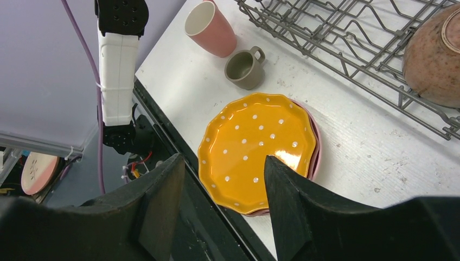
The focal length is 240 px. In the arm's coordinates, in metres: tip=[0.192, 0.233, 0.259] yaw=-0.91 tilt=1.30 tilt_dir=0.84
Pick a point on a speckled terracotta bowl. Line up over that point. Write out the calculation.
Speckled terracotta bowl: pixel (432, 54)
Going straight down, the gripper lands at: (322, 195)
Gap right in the image: about 0.158 m
Gap up in the image: about 0.140 m
Image right, in the arm's axes = (cos(yaw), sin(yaw)) = (cos(-0.91), sin(-0.91)) = (0.614, -0.790)
Image up, in the arm's axes = (-sin(yaw), cos(yaw)) = (0.790, 0.614)
Move = gap right * image right + gap up * image up = 0.158 * (0.614, -0.790) + 0.140 * (0.790, 0.614) = (0.208, -0.039) m
Target = tip + move = (0.192, 0.233) + (0.208, -0.039) = (0.400, 0.194) m
Distance to move = sqrt(0.208^2 + (-0.039)^2) = 0.212 m
Lined up to begin with (within 0.02 m)? 0.212 >= 0.02, so no
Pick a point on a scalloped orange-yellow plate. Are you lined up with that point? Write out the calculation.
Scalloped orange-yellow plate: pixel (259, 128)
Going straight down, the gripper lands at: (322, 195)
Gap right in the image: about -0.073 m
Gap up in the image: about 0.108 m
Image right, in the arm's axes = (cos(yaw), sin(yaw)) = (cos(-0.91), sin(-0.91)) = (0.614, -0.790)
Image up, in the arm's axes = (-sin(yaw), cos(yaw)) = (0.790, 0.614)
Move = gap right * image right + gap up * image up = -0.073 * (0.614, -0.790) + 0.108 * (0.790, 0.614) = (0.040, 0.124) m
Target = tip + move = (0.192, 0.233) + (0.040, 0.124) = (0.232, 0.357) m
Distance to move = sqrt(0.040^2 + 0.124^2) = 0.130 m
Lined up (within 0.02 m)? 0.130 >= 0.02, so no
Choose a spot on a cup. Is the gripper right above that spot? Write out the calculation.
Cup: pixel (208, 28)
Going straight down, the gripper lands at: (322, 195)
Gap right in the image: about -0.142 m
Gap up in the image: about 0.312 m
Image right, in the arm's axes = (cos(yaw), sin(yaw)) = (cos(-0.91), sin(-0.91)) = (0.614, -0.790)
Image up, in the arm's axes = (-sin(yaw), cos(yaw)) = (0.790, 0.614)
Move = gap right * image right + gap up * image up = -0.142 * (0.614, -0.790) + 0.312 * (0.790, 0.614) = (0.159, 0.304) m
Target = tip + move = (0.192, 0.233) + (0.159, 0.304) = (0.351, 0.537) m
Distance to move = sqrt(0.159^2 + 0.304^2) = 0.343 m
Lined up (within 0.02 m)? 0.343 >= 0.02, so no
